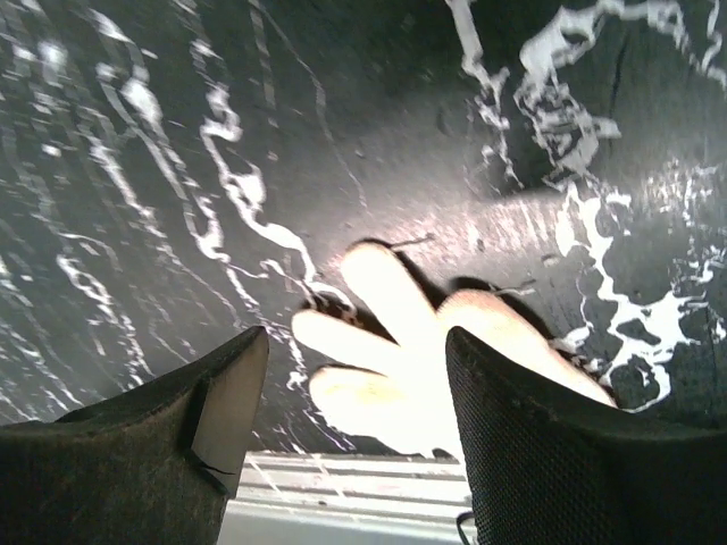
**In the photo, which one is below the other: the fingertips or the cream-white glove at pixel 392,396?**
the cream-white glove at pixel 392,396

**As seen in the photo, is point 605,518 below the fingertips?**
yes

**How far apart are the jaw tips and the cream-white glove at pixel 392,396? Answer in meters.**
0.110

